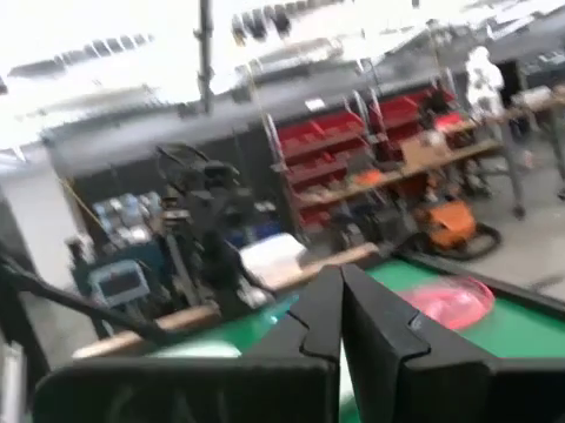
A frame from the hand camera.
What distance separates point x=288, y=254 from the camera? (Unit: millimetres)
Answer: 2464 millimetres
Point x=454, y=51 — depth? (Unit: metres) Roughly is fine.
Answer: 4.81 metres
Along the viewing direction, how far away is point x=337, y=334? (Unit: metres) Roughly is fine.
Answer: 0.07 metres
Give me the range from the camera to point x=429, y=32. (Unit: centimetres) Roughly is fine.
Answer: 475 centimetres
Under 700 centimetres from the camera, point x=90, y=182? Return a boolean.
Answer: True
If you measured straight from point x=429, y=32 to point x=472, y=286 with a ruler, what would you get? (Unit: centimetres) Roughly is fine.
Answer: 509 centimetres
